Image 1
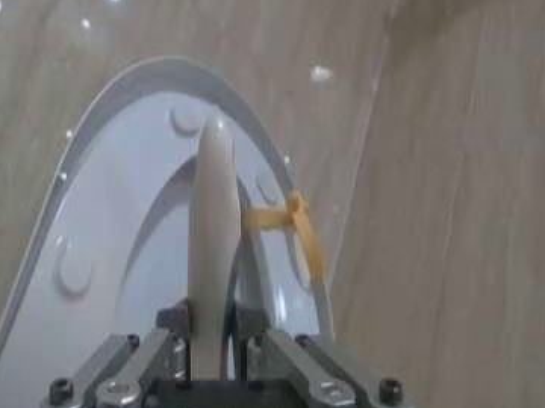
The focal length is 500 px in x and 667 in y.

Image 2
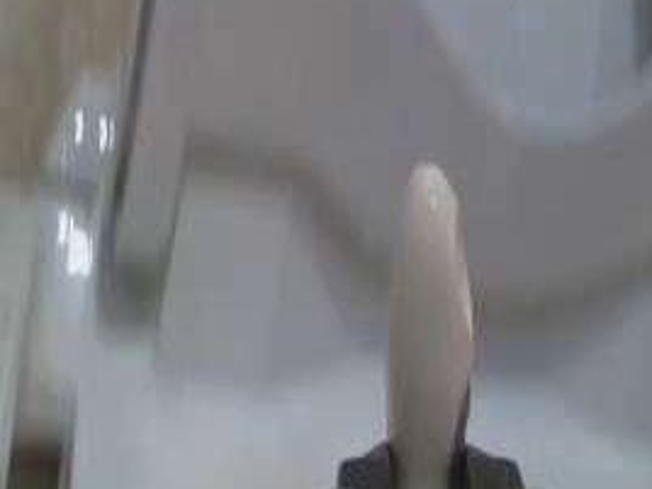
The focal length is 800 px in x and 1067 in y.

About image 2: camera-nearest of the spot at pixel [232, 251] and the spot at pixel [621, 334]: the spot at pixel [232, 251]
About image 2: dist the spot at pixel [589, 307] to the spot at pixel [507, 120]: 9.6cm
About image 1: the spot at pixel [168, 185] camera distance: 52.2cm
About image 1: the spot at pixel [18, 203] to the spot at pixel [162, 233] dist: 29.9cm
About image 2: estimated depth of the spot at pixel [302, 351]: 38.2cm
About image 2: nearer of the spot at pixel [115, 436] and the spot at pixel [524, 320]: the spot at pixel [115, 436]
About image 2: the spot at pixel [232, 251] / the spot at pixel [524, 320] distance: 15.5cm
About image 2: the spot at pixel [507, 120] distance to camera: 38.3cm
